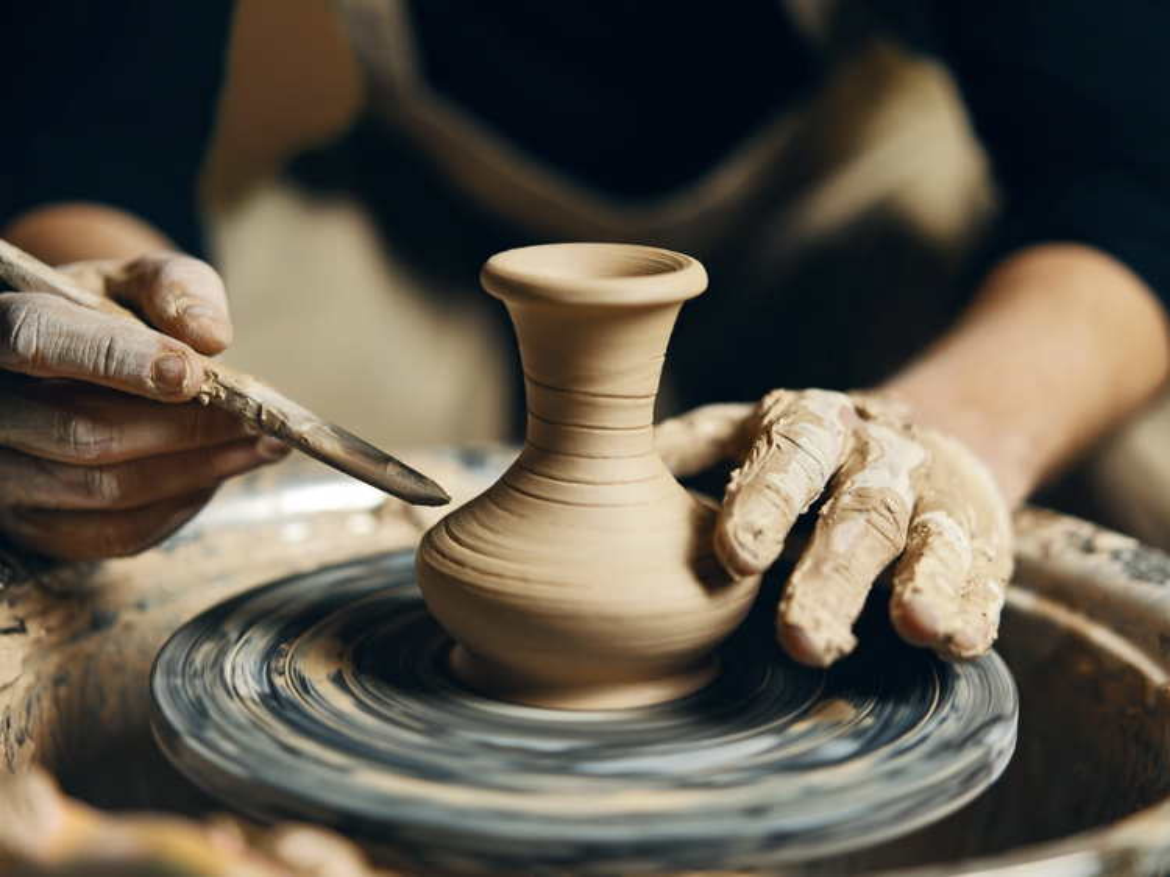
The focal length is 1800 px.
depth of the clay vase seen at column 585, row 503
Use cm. about 54.6 cm
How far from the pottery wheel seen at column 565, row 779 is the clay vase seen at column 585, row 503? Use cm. about 8.8 cm
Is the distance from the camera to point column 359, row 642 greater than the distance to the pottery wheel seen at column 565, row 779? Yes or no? yes
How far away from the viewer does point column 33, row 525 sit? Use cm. about 62.3 cm
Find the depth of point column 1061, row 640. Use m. about 0.661 m
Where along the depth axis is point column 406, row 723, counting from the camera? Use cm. about 53.3 cm
